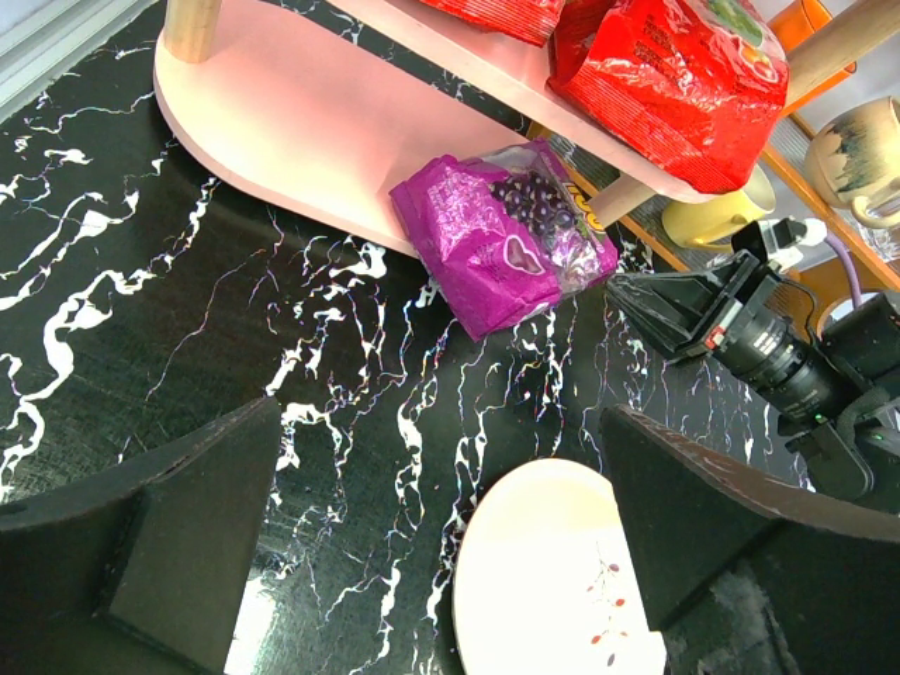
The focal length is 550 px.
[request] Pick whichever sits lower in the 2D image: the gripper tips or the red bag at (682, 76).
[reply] In the 2D image, the gripper tips appear lower than the red bag at (682, 76).
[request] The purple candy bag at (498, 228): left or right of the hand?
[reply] Right!
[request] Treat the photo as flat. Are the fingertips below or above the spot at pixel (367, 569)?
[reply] In the photo, the fingertips are above the spot at pixel (367, 569).
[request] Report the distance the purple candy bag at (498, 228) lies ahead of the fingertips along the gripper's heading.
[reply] I'd say 23.1cm.
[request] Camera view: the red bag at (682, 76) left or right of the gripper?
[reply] I'd say right.
